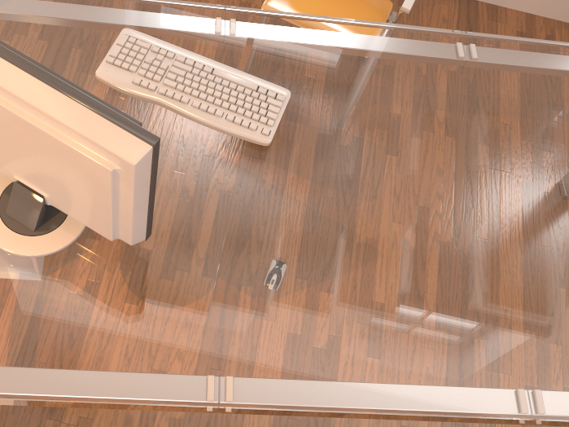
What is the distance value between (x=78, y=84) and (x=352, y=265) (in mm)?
798

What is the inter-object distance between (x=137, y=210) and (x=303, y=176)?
50 centimetres

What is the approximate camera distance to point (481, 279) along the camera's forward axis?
1.72 metres

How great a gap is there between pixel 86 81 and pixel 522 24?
2.21 m

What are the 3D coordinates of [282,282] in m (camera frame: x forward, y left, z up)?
(1.61, 0.01, -0.15)

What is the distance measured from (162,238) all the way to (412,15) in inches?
78.0

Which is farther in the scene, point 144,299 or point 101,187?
point 144,299

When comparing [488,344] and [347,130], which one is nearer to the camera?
[488,344]

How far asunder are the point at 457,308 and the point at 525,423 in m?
0.28

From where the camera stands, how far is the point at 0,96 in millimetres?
1284

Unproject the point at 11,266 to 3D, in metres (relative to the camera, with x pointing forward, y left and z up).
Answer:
(1.50, 0.58, -0.11)

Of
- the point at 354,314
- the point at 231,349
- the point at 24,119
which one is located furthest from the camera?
the point at 354,314

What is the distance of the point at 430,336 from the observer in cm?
163

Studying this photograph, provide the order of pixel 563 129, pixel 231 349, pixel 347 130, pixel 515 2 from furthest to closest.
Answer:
pixel 515 2 → pixel 563 129 → pixel 347 130 → pixel 231 349

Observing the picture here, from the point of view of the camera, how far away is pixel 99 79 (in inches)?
69.0

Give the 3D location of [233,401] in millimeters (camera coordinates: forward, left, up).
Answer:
(1465, 105, -383)

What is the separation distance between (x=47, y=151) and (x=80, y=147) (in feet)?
0.32

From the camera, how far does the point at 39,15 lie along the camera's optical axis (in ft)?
5.99

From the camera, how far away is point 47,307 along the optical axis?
1474mm

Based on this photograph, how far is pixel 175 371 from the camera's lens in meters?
1.47

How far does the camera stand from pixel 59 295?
1491mm

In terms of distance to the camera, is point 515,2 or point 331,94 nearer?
point 331,94

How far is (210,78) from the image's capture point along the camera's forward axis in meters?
1.81
